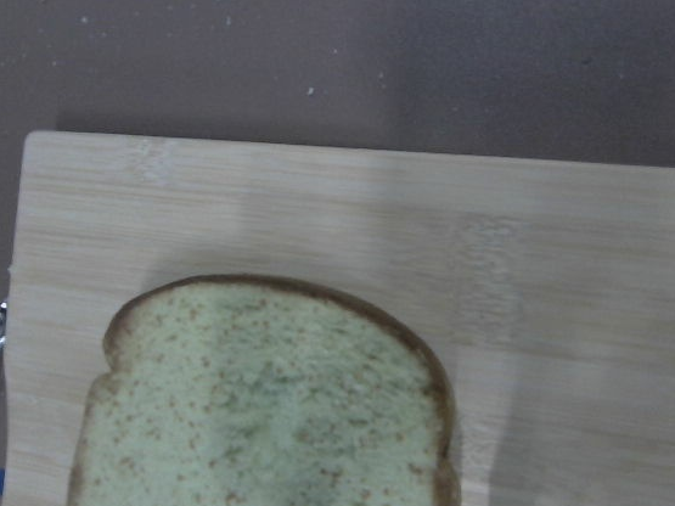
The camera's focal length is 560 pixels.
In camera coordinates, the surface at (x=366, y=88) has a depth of 7.3 inches.
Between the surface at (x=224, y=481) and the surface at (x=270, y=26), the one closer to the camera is the surface at (x=224, y=481).
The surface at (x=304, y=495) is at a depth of 6.0 inches.
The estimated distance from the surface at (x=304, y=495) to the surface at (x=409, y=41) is 5.6 inches.
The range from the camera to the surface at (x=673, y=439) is 5.8 inches.
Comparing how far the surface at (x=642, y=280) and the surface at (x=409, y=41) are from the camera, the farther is the surface at (x=409, y=41).
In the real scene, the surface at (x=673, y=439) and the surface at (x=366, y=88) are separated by 5.4 inches, point to point.
